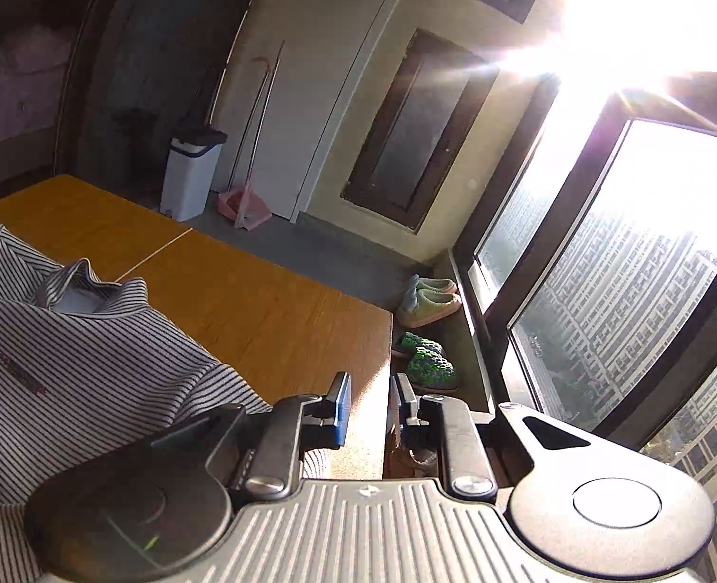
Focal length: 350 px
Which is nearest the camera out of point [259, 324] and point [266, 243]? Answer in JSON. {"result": "point [259, 324]"}
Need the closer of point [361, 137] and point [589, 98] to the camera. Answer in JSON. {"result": "point [589, 98]"}
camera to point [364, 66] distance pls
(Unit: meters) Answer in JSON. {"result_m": 1.45}
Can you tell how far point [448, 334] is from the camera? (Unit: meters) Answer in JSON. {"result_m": 1.34}
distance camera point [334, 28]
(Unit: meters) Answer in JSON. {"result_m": 1.35}
